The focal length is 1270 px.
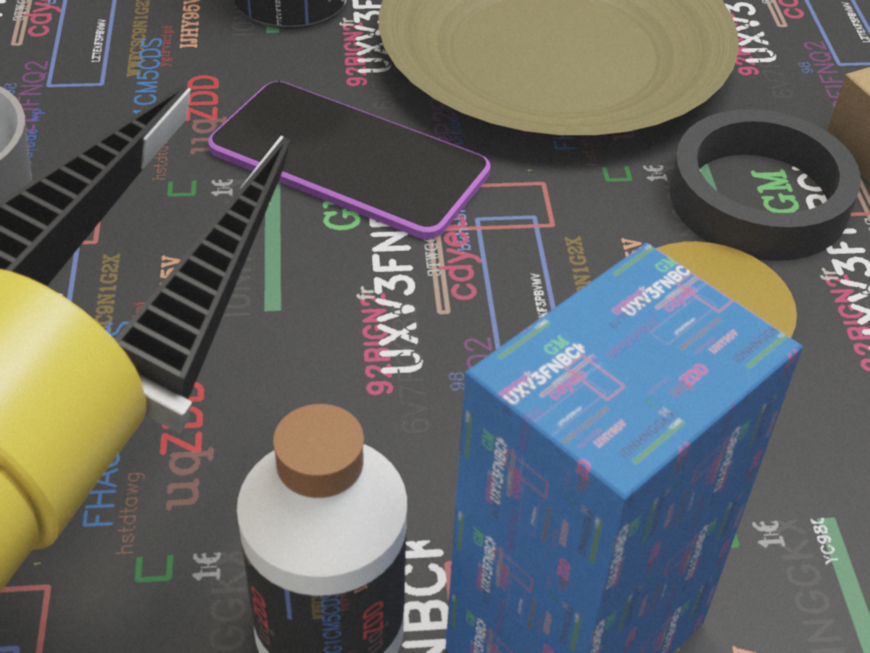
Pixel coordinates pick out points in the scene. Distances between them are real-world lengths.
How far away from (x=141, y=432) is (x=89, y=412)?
0.641ft

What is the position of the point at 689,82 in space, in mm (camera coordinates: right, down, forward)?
(149, -143, 748)

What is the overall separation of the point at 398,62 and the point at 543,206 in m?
0.127

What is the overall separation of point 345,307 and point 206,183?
12.2cm

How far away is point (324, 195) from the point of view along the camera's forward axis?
685 mm

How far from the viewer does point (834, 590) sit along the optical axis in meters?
0.532

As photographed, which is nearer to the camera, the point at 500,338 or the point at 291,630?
the point at 291,630

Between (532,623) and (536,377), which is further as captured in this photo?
(532,623)

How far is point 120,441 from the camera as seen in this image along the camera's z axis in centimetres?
40.7

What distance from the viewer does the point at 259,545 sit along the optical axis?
0.437 metres

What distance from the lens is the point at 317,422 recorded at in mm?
430

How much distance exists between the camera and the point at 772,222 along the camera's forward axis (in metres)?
0.653

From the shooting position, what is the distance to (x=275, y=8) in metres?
0.784

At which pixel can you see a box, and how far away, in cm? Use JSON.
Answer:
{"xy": [610, 464], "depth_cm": 36.2}

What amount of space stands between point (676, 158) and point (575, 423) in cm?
34.8

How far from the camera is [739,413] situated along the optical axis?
1.272 ft

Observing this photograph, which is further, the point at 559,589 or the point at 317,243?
the point at 317,243

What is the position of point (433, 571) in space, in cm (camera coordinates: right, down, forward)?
(0.0, 10.2, 53.3)
